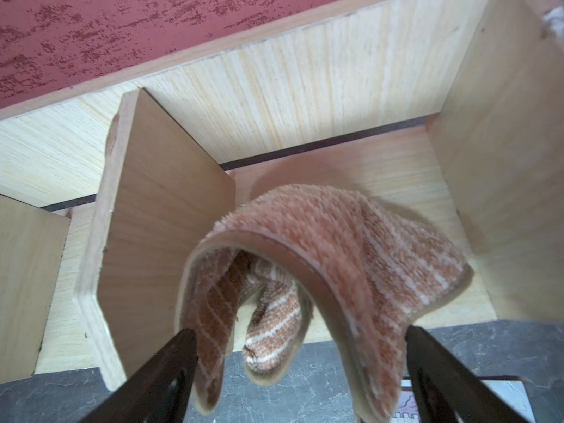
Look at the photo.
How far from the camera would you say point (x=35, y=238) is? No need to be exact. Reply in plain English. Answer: It's 24 cm away.
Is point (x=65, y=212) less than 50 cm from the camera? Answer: yep
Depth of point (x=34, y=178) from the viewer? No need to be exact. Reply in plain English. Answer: It's about 21 cm away.
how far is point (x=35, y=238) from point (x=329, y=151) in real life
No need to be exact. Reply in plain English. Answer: Looks like 29 cm.
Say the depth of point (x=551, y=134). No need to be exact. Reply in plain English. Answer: Around 9 cm.
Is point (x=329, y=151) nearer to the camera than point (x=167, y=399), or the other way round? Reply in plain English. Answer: Should be point (x=167, y=399).
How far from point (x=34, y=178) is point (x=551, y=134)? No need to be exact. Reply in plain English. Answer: roughly 33 cm
